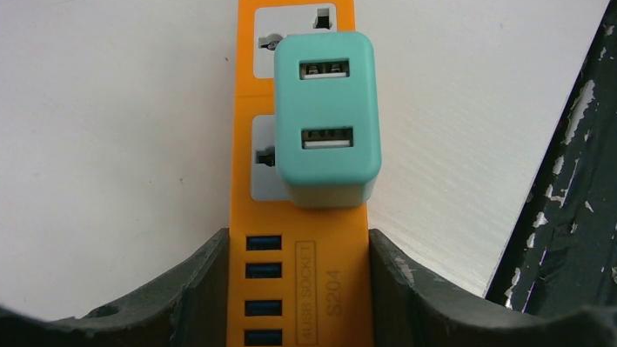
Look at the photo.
Centering the tool tip on the black rail seen at 612,154 calls for a sideways translation of 6.6 inches to the right.
The distance from the fingertips to the teal plug seen at 325,114 is 2.8 inches.
The approach depth from the fingertips to the black rail seen at 612,154 is about 2.4 inches.
